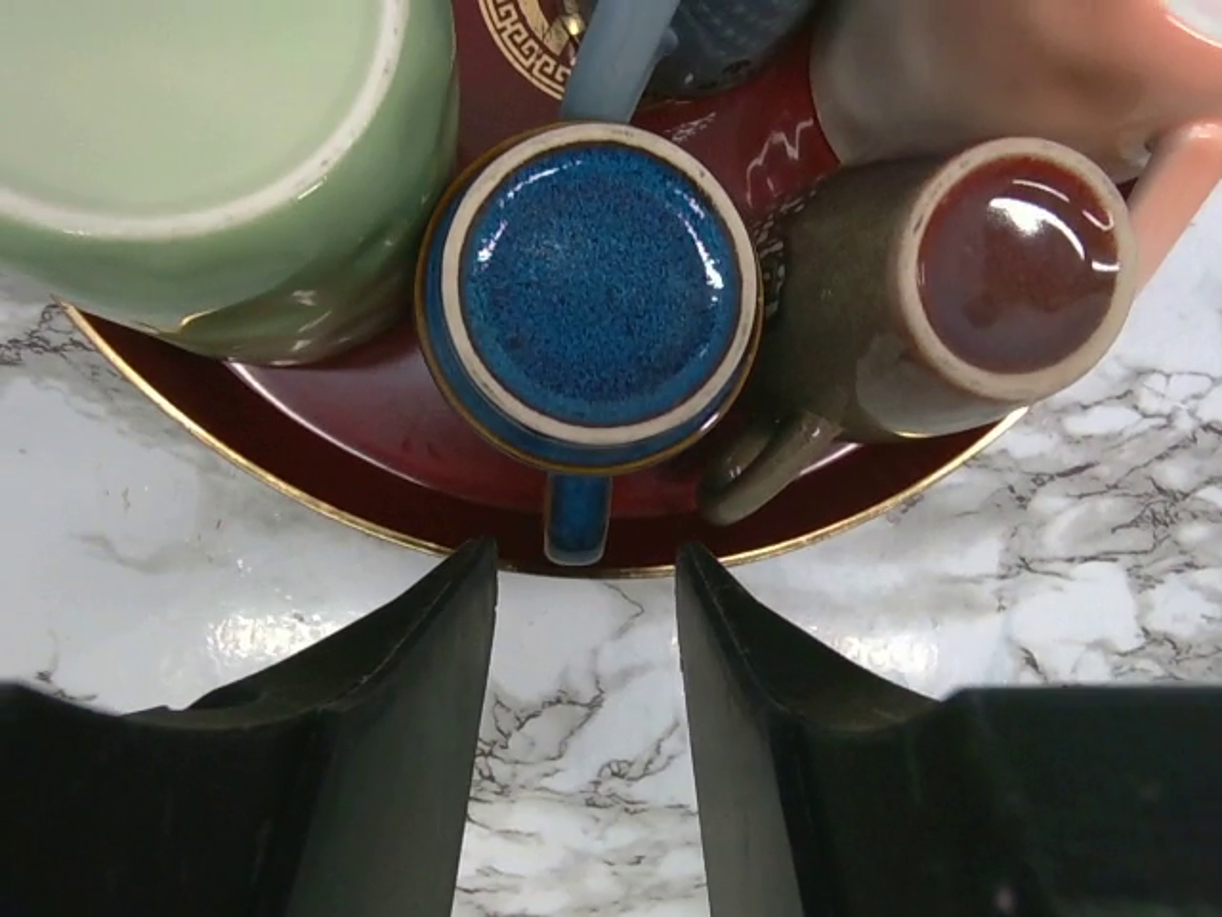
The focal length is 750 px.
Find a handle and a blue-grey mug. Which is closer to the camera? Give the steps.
Handle: at (579, 501), depth ≈ 15.7 cm
Blue-grey mug: at (587, 277), depth ≈ 11.7 cm
Depths: 11.7 < 15.7
Answer: blue-grey mug
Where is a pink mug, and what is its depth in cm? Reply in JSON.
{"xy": [1104, 77], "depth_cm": 12.4}
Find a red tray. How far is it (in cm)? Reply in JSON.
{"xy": [354, 434], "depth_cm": 19.2}
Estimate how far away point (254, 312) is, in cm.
11.8
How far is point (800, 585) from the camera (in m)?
0.214
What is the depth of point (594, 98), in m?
0.143
